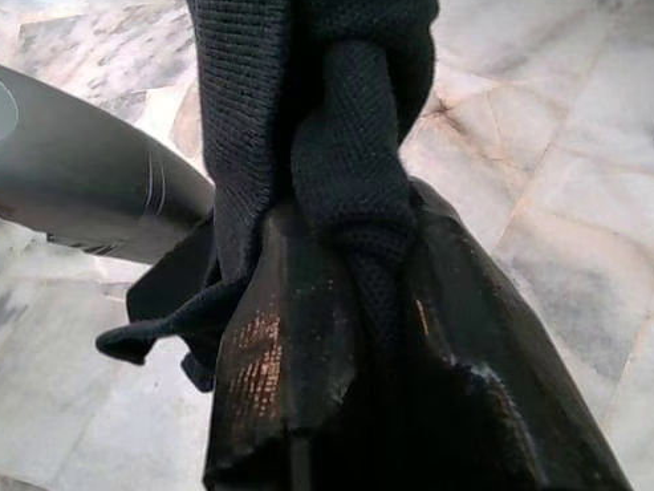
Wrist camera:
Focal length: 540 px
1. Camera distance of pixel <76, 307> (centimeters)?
97.0 centimeters
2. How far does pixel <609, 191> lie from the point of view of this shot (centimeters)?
92.8 centimeters
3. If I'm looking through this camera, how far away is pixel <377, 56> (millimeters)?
74 millimeters
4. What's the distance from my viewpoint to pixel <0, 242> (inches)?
42.0 inches
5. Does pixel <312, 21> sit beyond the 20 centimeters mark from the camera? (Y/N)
N
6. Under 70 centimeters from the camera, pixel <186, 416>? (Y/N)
N
